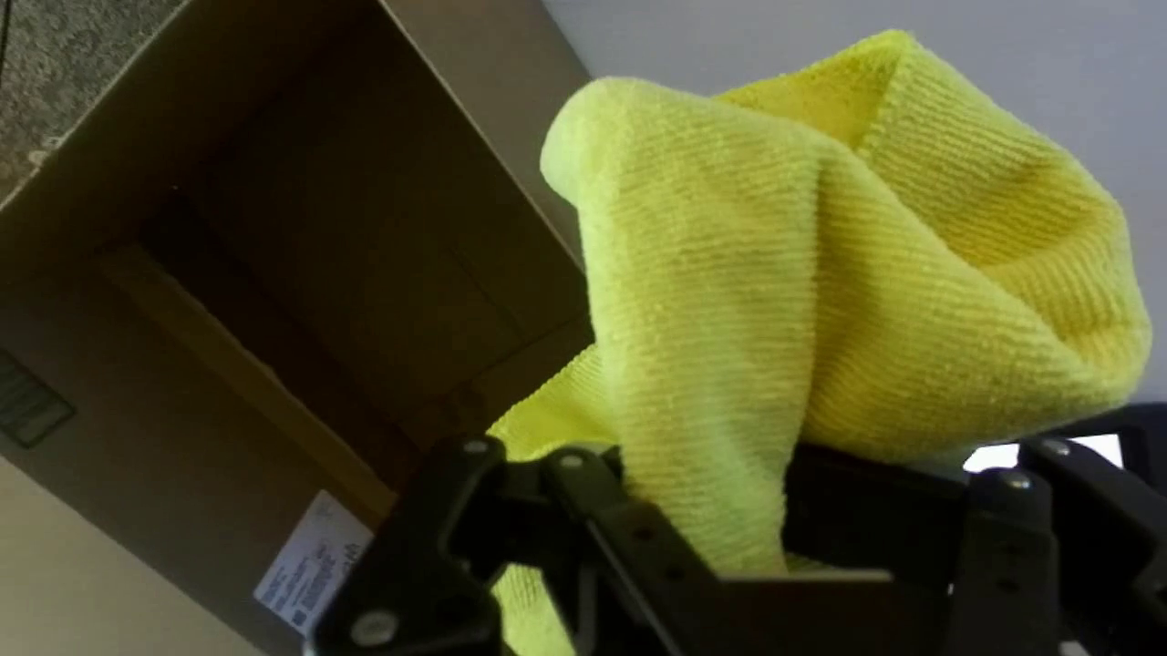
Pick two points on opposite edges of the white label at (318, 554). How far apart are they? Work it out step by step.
True size ≈ 9.7 cm
Edge pixels: (279, 616), (347, 511)
Size in the image = sqrt((347 - 279)^2 + (616 - 511)^2) = 125 px
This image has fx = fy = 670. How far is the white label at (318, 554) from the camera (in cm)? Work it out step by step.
Depth = focal length * true size / size in the image = 670 * 9.7 / 125 = 52.0 cm
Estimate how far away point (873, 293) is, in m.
0.123
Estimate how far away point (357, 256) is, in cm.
59.1
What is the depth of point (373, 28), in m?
0.496
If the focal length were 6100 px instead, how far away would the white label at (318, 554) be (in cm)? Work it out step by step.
Depth = focal length * true size / size in the image = 6100 * 9.7 / 125 = 473.4 cm
